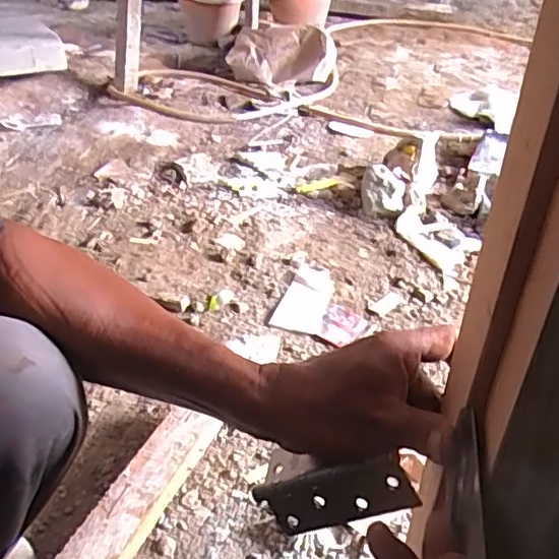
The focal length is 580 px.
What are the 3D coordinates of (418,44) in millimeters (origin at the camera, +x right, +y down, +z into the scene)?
(611, -1036, 2570)

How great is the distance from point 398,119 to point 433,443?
173.0 cm

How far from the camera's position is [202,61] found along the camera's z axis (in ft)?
6.972

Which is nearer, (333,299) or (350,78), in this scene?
(333,299)

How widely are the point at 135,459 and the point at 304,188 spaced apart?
0.908m

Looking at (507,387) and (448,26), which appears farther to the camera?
(448,26)

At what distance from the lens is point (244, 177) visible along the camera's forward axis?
1.448m

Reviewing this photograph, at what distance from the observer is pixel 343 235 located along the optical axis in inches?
51.10

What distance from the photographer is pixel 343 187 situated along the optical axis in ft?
4.739

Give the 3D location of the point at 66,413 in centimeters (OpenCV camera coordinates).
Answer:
(-12.7, 8.0, 34.8)

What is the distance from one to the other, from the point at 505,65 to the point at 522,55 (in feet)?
0.739

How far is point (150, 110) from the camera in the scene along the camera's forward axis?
1641mm

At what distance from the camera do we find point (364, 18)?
2.597 m

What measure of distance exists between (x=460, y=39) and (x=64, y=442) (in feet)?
8.678

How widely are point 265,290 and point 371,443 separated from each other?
0.773 meters

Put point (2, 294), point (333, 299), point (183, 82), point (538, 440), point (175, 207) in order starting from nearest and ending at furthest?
1. point (538, 440)
2. point (2, 294)
3. point (333, 299)
4. point (175, 207)
5. point (183, 82)

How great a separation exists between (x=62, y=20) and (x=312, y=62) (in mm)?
1070

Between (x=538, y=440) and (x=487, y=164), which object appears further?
(x=487, y=164)

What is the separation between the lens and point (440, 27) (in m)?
2.604

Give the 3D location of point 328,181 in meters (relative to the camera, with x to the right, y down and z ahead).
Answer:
(0.124, -0.247, 1.470)

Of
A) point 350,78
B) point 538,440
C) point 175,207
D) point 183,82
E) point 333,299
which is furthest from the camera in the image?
point 350,78

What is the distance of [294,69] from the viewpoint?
6.337 feet

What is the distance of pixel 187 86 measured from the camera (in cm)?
177.5
